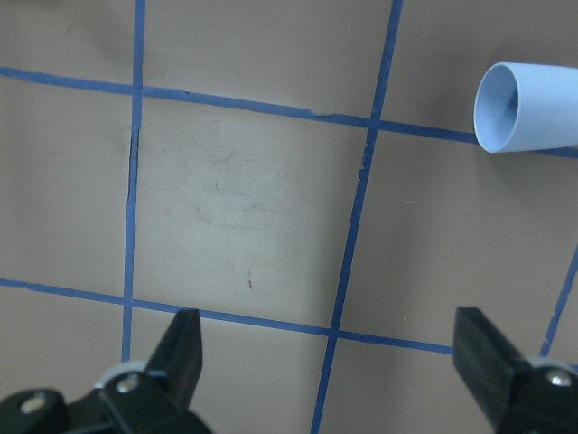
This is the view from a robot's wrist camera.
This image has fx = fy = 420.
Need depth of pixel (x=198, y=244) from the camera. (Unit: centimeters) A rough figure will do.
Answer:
roughly 47 cm
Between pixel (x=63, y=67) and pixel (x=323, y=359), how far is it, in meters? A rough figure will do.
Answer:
roughly 0.42 m
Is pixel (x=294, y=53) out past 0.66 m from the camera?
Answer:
no
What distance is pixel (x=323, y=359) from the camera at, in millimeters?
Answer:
roughly 497 mm
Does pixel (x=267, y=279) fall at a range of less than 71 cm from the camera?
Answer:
yes
